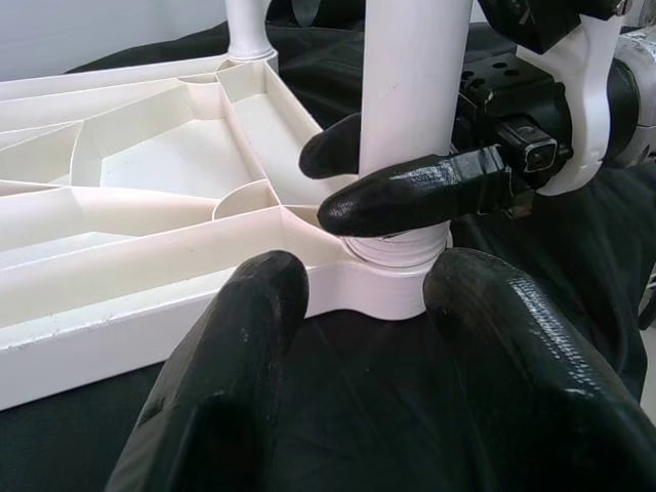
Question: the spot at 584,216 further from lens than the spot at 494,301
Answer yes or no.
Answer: yes

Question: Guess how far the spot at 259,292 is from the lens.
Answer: 6.7 cm

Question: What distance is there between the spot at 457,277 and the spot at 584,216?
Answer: 4.9 cm

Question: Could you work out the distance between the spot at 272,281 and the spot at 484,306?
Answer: 3.5 cm

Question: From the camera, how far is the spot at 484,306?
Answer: 6.4 cm

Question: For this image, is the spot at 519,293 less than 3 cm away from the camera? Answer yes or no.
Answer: no

